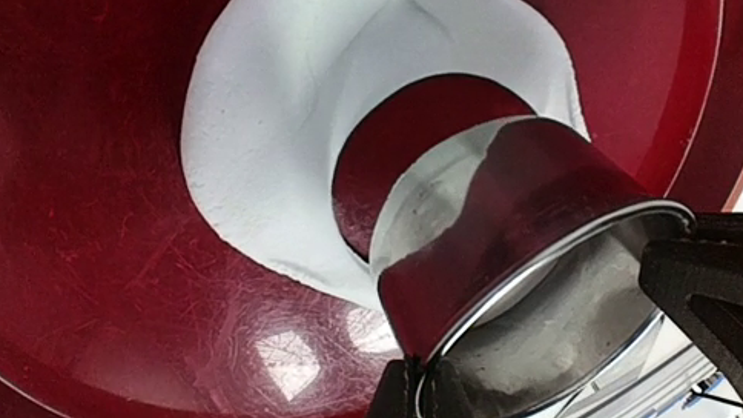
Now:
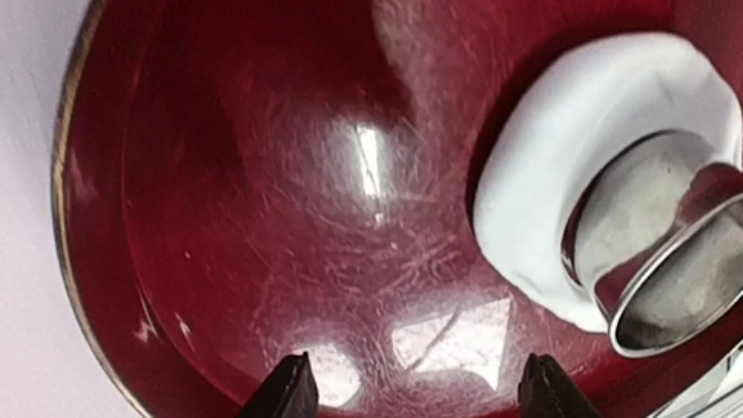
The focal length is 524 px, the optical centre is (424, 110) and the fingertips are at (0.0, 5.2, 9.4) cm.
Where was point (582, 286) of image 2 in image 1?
[369, 274]
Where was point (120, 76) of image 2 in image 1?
out of view
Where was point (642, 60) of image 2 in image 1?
out of view
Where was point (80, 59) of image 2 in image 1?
out of view
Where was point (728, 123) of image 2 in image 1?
[545, 61]
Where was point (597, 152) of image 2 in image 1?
[347, 104]
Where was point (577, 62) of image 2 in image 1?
out of view
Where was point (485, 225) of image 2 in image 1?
[205, 203]
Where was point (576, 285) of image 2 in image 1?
[371, 271]
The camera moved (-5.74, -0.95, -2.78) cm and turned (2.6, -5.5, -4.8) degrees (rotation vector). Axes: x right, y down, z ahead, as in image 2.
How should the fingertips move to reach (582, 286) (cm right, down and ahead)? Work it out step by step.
In image 1: (369, 274)
Lens distortion: too large to triangulate
Depth ≈ 15.8 cm
Right of the camera ≈ 5.1 cm
Down from the camera ≈ 5.7 cm
From the fingertips = (right, down, depth) − fingertips = (5.1, 5.7, 15.8) − (0.0, 5.2, 9.4) = (5.1, 0.5, 6.4) cm
Between the fingers? no
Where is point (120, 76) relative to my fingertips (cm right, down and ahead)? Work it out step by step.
In image 1: out of view, so can't triangulate
Depth ≈ 9.3 cm
Right of the camera ≈ -6.1 cm
Down from the camera ≈ -0.7 cm
From the fingertips = (right, down, depth) − fingertips = (-6.1, -0.7, 9.3) − (0.0, 5.2, 9.4) = (-6.1, -5.9, -0.1) cm
Between the fingers? no
